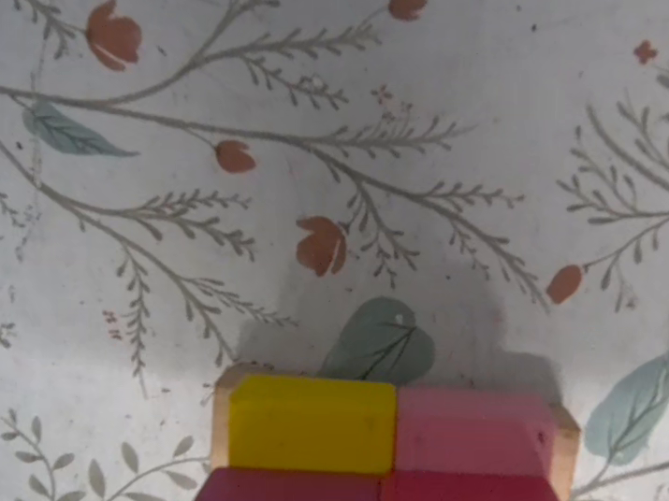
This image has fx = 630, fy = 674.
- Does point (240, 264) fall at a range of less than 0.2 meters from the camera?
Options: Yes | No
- Yes
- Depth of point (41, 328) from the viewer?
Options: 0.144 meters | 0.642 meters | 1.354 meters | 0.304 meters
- 0.144 meters
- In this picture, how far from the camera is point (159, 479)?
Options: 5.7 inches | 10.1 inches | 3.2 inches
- 5.7 inches
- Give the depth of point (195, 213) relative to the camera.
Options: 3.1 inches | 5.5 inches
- 5.5 inches
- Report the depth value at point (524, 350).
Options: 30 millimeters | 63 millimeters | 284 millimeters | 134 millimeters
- 134 millimeters
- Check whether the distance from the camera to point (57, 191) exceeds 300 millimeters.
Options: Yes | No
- No
